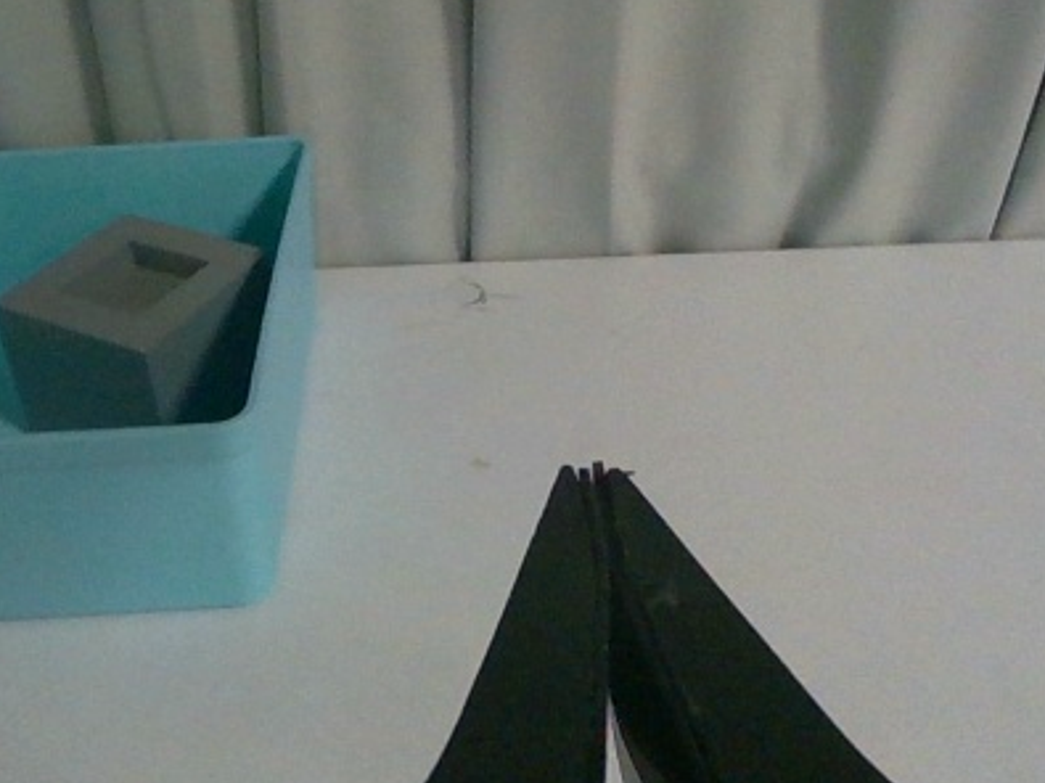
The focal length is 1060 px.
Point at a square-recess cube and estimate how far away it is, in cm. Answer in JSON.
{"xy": [112, 331], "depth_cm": 44.8}
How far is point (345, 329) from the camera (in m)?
0.591
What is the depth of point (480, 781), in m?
0.063
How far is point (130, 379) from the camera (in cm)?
44.7
